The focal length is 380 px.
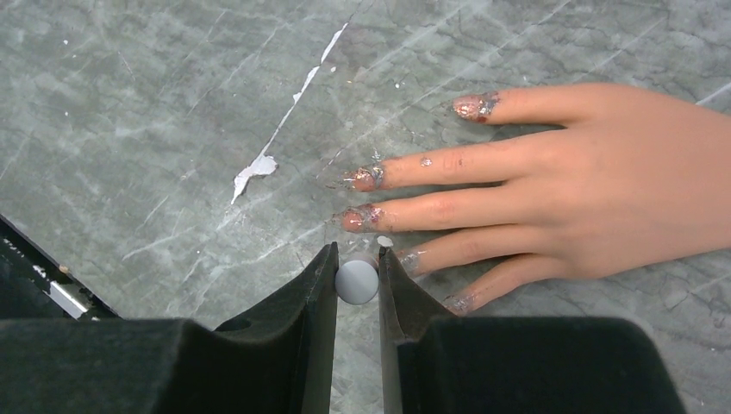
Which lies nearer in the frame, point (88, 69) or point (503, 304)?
point (503, 304)

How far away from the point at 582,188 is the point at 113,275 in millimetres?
261

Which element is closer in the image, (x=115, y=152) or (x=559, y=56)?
(x=559, y=56)

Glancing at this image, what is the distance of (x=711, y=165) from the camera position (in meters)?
0.14

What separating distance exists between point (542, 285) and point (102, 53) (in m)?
0.29

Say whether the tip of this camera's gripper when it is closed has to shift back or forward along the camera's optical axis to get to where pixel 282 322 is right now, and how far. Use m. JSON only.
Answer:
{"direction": "back", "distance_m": 0.074}

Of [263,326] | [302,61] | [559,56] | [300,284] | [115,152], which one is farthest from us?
[115,152]

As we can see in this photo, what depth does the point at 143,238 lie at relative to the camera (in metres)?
0.22

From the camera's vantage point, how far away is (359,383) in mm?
202

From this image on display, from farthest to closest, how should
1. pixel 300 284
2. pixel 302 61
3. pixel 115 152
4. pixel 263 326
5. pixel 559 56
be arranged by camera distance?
pixel 115 152 > pixel 302 61 > pixel 559 56 > pixel 300 284 > pixel 263 326

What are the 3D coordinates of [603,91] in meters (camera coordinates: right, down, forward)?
(0.099, -0.048, 0.158)

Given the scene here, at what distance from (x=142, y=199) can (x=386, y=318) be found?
8.05 inches

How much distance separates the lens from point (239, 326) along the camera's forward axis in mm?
71

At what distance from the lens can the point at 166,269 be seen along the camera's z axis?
0.727 ft

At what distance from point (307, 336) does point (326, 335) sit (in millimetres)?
27

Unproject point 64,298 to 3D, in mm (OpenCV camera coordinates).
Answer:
(-194, 59, 233)

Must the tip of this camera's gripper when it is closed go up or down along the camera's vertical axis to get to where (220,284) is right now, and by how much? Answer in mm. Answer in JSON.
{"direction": "down", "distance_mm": 27}

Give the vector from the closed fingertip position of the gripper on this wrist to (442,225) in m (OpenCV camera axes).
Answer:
(0.039, -0.009, 0.025)

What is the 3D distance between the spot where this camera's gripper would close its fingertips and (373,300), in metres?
0.06

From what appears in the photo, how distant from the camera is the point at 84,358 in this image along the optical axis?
0.03 metres

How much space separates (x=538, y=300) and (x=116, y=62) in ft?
0.91

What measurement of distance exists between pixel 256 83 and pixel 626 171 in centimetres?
18.6

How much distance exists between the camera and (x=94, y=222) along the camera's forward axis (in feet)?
0.75

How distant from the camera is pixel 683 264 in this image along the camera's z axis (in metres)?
0.17

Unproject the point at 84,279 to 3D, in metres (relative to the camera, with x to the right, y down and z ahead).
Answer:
(-0.180, 0.047, 0.232)

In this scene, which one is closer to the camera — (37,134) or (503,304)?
(503,304)

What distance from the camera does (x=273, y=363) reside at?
53mm
